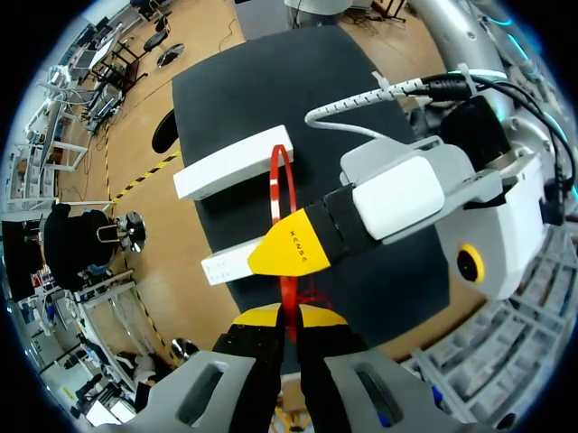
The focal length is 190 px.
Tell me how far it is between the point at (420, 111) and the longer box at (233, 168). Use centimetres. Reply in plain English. Straight-line distance, the point at (420, 111) to the longer box at (233, 168): 122.6 centimetres.
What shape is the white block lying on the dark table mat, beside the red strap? A long rectangular block
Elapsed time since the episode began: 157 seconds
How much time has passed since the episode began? 157 seconds
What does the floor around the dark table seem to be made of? Smooth, tan material, possibly vinyl or wood
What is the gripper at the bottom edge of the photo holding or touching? A thin red strap or band
